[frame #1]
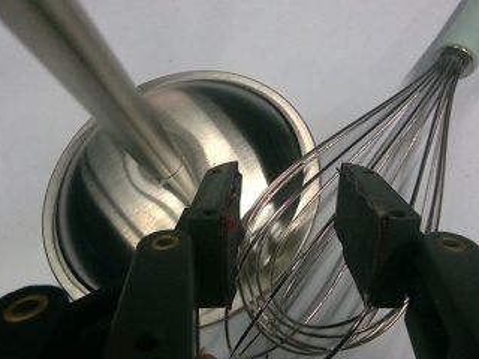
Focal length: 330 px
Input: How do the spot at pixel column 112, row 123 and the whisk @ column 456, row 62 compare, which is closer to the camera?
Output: The spot at pixel column 112, row 123.
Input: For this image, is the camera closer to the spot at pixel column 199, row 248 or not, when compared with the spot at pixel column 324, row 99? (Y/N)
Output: Y.
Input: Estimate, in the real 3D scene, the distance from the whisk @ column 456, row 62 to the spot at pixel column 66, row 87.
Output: 7.4 inches.
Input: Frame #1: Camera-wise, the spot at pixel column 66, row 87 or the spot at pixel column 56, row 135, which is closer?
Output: The spot at pixel column 66, row 87.
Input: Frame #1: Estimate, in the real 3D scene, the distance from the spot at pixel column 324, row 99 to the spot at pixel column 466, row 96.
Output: 2.9 inches.
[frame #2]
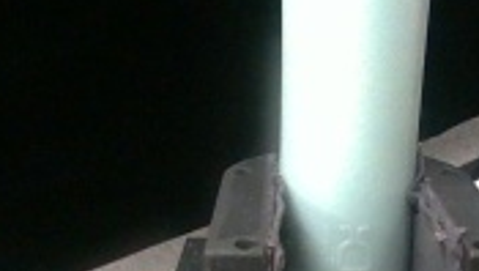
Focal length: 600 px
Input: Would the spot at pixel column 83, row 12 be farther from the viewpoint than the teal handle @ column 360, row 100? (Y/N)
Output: Y.
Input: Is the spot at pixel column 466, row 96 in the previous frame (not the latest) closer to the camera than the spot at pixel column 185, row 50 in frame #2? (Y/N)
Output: Y.
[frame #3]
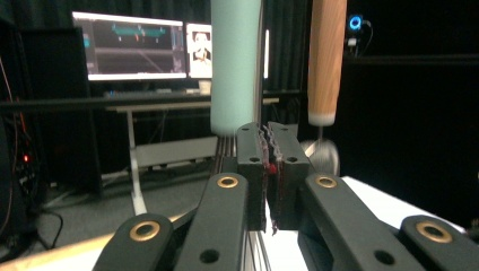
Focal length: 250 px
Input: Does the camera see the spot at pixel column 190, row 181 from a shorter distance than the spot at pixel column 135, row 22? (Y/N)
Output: N.
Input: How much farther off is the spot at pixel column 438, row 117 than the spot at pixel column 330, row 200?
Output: 38.7 inches.
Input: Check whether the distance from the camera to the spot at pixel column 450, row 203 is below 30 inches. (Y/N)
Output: N.
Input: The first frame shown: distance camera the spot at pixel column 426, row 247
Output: 2.6 inches.
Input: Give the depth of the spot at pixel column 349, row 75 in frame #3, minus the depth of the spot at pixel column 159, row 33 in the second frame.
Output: 8.0 inches.
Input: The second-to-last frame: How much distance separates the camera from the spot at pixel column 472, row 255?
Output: 2.8 inches.
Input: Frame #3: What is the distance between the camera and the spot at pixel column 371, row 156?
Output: 52.8 inches.
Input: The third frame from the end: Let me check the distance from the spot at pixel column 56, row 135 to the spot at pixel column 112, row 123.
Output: 4.3 inches.
